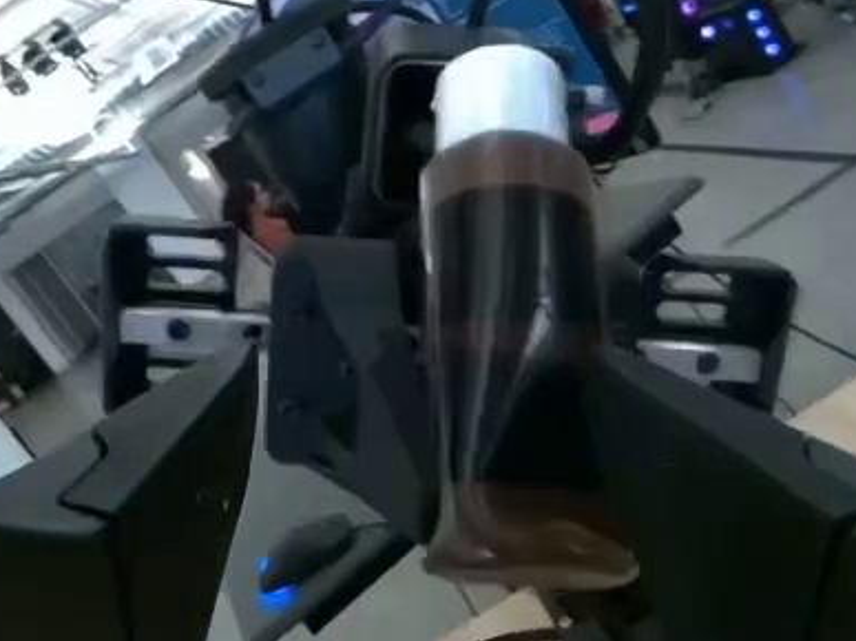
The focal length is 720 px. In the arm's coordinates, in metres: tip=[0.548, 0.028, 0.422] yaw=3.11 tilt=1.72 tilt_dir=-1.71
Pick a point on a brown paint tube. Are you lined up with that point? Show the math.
Brown paint tube: pixel (507, 326)
Where the gripper would land if it went straight down: (448, 405)
Error right in the image ≈ 0.015 m
Error up in the image ≈ 0.000 m
Image right, in the arm's axes = (cos(yaw), sin(yaw)) = (cos(3.11), sin(3.11)) = (-1.000, 0.032)
Image up, in the arm's axes = (-sin(yaw), cos(yaw)) = (-0.032, -1.000)
Move = error right * image right + error up * image up = 0.015 * (-1.000, 0.032) + 0.000 * (-0.032, -1.000) = (-0.015, 0.000) m
New position = tip + move = (0.548, 0.028) + (-0.015, 0.000) = (0.533, 0.028) m
Length of the move = sqrt((-0.015)^2 + 0.000^2) = 0.015 m
Lined up (within 0.02 m)? 0.015 < 0.02, so yes
